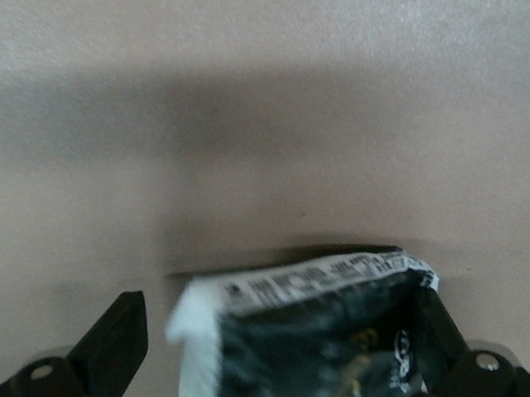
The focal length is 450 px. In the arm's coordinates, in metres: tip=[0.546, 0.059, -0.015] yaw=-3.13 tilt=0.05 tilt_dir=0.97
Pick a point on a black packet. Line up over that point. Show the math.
Black packet: pixel (311, 335)
Spot straight below the gripper: (278, 297)
Gap right in the picture ≈ 0.013 m
Gap up in the picture ≈ 0.009 m, ignoring height (the point only appears below the landing spot because of the viewpoint)
Picture right, in the arm's axes = (cos(yaw), sin(yaw)) = (cos(-3.13), sin(-3.13)) = (-1.000, -0.012)
Picture up, in the arm's axes = (-sin(yaw), cos(yaw)) = (0.012, -1.000)
Move = gap right × picture right + gap up × picture up = 0.013 × (-1.000, -0.012) + 0.009 × (0.012, -1.000) = (-0.013, -0.009) m
New position = tip + move = (0.546, 0.059) + (-0.013, -0.009) = (0.533, 0.050) m
Distance to move = √((-0.013)² + (-0.009)²) = 0.016 m
Lined up to begin with (within 0.02 m)? 0.016 < 0.02, so yes
